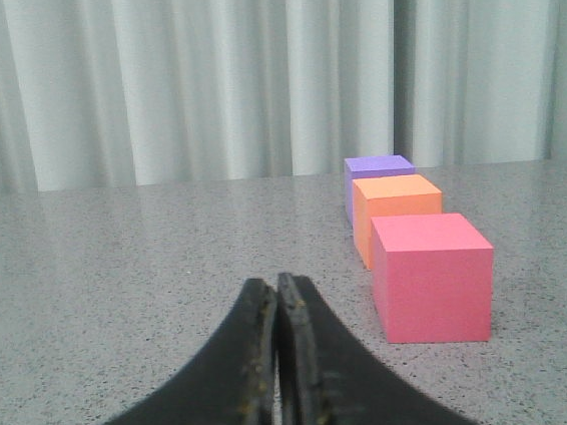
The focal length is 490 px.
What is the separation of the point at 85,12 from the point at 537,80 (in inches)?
24.45

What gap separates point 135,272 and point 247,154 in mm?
326

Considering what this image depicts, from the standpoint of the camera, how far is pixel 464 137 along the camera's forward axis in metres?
0.72

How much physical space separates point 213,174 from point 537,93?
46.7cm

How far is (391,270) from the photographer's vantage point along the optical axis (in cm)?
28.5

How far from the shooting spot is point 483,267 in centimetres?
28.1

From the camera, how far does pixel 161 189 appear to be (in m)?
0.68

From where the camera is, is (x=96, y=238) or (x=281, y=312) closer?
(x=281, y=312)

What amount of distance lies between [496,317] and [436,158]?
42.4 centimetres

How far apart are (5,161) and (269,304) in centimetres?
74.8

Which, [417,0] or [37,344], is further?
[417,0]

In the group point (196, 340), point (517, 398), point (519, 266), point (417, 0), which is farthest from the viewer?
point (417, 0)

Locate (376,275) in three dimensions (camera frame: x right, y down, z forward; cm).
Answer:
(6.2, 4.2, 33.2)

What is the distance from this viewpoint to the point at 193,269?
1.375 feet

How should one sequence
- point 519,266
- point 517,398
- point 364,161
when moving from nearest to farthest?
point 517,398, point 519,266, point 364,161

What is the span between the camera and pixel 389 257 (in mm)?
283

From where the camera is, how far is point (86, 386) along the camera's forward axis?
278mm

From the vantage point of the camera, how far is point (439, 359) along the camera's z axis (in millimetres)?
283

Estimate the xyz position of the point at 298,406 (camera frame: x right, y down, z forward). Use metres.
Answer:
(0.002, 0.033, 0.084)

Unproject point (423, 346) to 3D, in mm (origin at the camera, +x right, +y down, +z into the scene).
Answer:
(82, 79, 295)

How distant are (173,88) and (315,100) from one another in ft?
0.66

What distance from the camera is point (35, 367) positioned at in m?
0.30

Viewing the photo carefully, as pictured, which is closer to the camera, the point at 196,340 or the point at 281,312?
the point at 281,312
